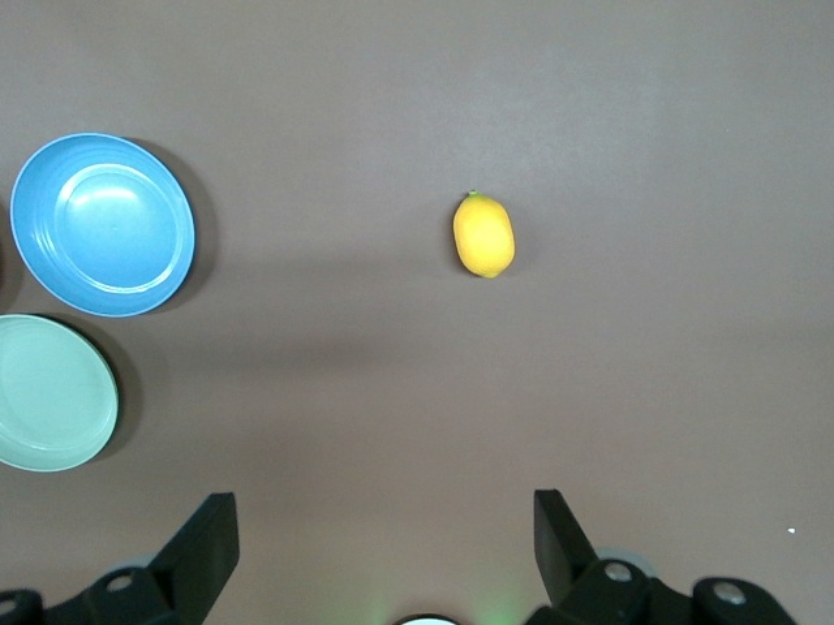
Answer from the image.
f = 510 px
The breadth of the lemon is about 2.3 in.
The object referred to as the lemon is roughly 3.5 in long.
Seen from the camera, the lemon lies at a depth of 20.1 in.
